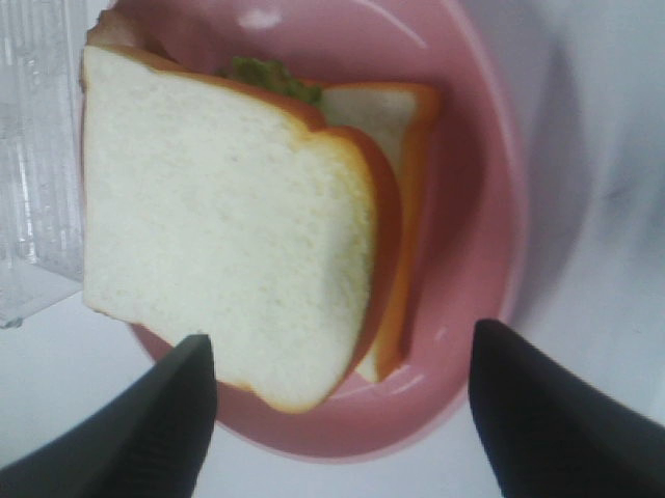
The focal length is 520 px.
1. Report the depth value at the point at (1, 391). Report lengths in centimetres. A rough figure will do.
43cm or so.
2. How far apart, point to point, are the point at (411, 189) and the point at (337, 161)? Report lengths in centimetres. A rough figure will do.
I get 4cm.
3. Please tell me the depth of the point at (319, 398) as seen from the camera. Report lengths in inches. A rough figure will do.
I'd estimate 6in.
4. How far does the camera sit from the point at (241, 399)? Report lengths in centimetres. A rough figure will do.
Around 24cm.
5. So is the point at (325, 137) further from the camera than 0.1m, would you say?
yes
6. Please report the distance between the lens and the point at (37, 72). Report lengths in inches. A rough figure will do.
Estimated at 12in.
